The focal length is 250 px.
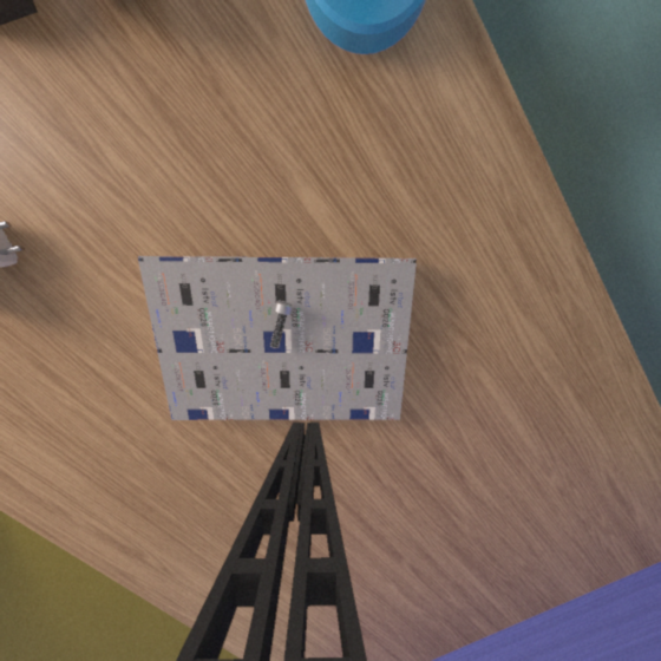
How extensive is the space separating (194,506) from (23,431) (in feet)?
0.669

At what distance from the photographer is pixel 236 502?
30.5cm

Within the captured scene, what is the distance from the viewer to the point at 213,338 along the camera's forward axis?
22.2cm

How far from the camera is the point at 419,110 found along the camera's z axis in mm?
191

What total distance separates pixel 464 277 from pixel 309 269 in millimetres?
143

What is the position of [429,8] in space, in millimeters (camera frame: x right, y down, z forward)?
(70, -227, 174)

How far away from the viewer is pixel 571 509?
0.314 meters

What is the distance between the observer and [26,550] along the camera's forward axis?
4.632ft

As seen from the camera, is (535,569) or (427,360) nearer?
(427,360)

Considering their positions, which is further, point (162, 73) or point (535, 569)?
point (535, 569)

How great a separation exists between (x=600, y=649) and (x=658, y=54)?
25.84 inches

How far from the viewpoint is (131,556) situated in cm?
33.1

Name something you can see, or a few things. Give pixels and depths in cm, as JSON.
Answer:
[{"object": "bolt", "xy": [280, 322], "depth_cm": 20.7}, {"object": "book", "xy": [315, 352], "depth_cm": 22.7}]

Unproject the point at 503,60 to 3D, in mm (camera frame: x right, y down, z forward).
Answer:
(203, -316, 290)

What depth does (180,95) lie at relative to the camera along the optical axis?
0.187 m

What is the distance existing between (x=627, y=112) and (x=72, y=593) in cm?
291.2

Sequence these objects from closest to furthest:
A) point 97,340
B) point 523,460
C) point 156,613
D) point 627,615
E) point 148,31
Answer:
point 148,31 < point 97,340 < point 523,460 < point 627,615 < point 156,613

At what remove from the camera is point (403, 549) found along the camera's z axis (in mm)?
332
